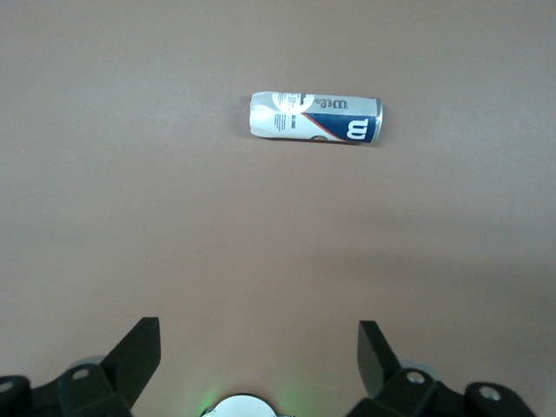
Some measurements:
> Tell me how long the can is, end to end. Report lengths in centimetres. A rough figure will do.
21cm, roughly.
> What's the camera depth reading for the can in centimetres? A rough figure will do.
Somewhere near 54cm.
> To grasp the can, what opening width is needed in centimetres? A rough figure will do.
The can: about 7cm.
